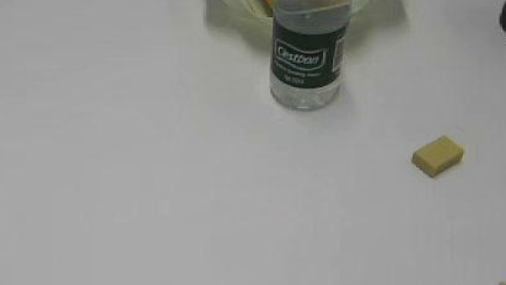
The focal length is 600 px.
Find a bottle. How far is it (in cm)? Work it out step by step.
Location: (312, 9)
Endpoints: (274, 6), (350, 10)
Size in pixels = √((350 - 274)² + (10 - 6)²) = 76 px
Physical size ≈ 5.6 cm
Distance from the camera = focal length × physical size / size in pixels = 600 × 5.6 / 76 = 44.2 cm
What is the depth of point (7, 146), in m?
0.485
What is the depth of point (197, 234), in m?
0.423
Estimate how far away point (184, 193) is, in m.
0.448
